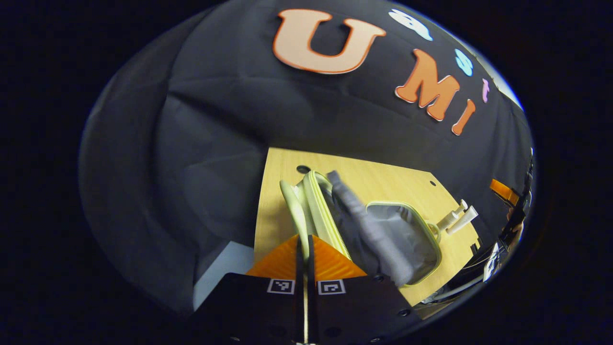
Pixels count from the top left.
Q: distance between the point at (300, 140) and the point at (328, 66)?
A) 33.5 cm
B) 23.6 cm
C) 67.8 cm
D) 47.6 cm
A
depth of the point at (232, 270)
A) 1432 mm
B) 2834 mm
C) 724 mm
C
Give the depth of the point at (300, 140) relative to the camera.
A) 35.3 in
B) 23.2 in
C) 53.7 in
B
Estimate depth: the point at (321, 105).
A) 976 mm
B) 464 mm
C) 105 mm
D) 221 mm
B
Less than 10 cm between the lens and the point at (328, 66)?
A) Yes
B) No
B
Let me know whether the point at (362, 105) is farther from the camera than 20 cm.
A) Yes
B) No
A
